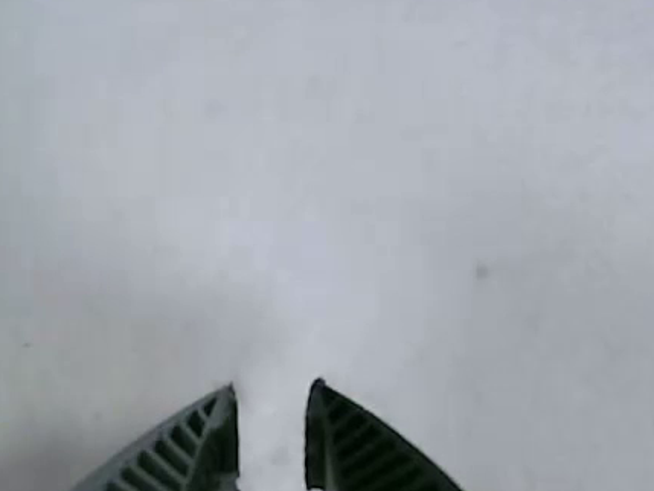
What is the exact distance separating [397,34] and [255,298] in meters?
0.092

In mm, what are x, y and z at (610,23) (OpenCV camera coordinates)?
(88, -69, 224)

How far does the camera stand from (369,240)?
0.179 meters

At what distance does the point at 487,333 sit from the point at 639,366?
0.041 m

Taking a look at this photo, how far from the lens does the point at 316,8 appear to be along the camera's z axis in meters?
0.203

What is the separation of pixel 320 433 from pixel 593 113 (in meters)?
0.143

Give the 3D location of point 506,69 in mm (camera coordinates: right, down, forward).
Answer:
(53, -52, 209)

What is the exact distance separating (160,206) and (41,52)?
0.175 feet

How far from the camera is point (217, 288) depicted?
16.5 cm

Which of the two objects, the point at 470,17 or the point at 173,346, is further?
the point at 470,17

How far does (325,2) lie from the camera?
0.204m

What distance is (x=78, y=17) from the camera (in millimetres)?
184

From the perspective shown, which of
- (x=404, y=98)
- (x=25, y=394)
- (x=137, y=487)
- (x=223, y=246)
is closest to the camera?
(x=137, y=487)

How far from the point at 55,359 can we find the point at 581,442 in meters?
0.127

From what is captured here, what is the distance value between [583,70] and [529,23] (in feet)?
0.070

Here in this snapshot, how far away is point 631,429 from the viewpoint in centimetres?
17.6

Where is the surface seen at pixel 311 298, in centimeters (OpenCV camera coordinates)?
(-0.4, 1.3, 17.0)

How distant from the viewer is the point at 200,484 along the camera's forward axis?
103 mm

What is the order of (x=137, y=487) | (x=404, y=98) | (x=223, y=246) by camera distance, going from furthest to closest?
1. (x=404, y=98)
2. (x=223, y=246)
3. (x=137, y=487)

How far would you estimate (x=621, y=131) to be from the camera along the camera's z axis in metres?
0.210

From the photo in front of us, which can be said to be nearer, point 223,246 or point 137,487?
point 137,487

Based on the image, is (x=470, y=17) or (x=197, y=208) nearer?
(x=197, y=208)

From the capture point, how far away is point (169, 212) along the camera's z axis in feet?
0.556
